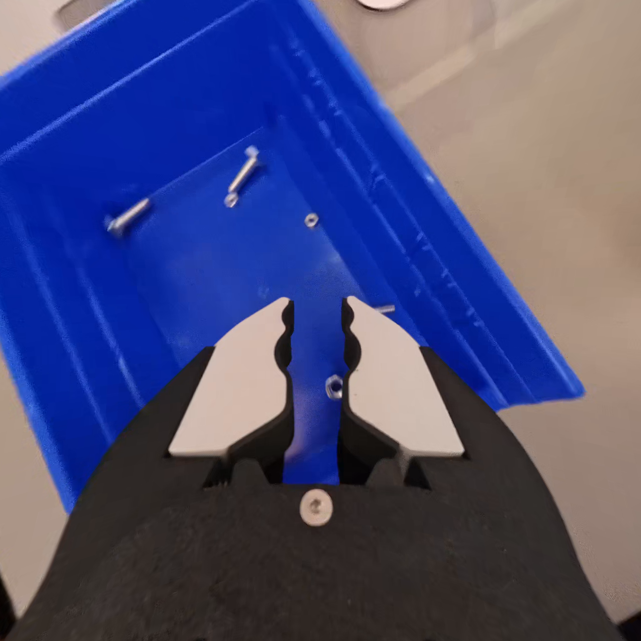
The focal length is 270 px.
Input: Which one is closer to the lens, point (152, 306) or point (398, 438), in this image? Tell me briefly.
Output: point (398, 438)
Input: Out of point (208, 571) and point (180, 252), which one is the farther away? Answer in a sentence.
Output: My answer is point (180, 252).
Input: Compare the depth of point (150, 458) and point (346, 465); which is closer to the camera? Tell me briefly.
Output: Point (150, 458), it seems.
Input: Not the pixel distance, the real one: how far is point (180, 252) from point (152, 306)? No need to be exact. Answer in a sentence.
Output: I'd say 0.05 metres.
Input: How far is point (519, 64) from where the picture was taken? No need to be exact. Answer in a sentence.
Output: Its depth is about 0.23 metres.
